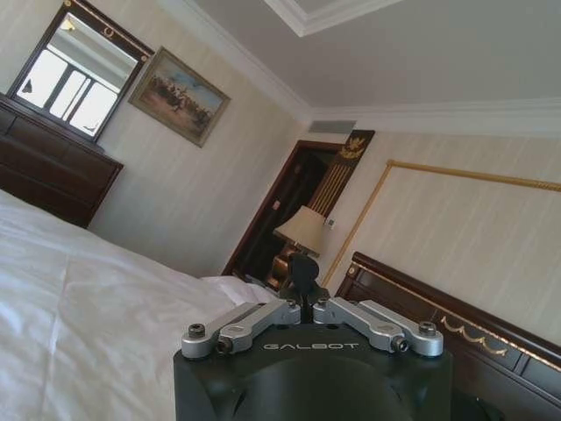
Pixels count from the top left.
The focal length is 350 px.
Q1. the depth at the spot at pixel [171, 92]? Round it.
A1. 332 cm

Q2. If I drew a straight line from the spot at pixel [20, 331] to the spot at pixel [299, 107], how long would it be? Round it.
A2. 377 cm

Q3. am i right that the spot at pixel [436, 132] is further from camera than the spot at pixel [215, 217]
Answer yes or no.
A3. No

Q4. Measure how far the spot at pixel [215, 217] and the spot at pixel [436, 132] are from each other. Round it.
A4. 237 cm

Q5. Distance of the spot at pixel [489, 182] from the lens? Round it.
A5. 214 cm

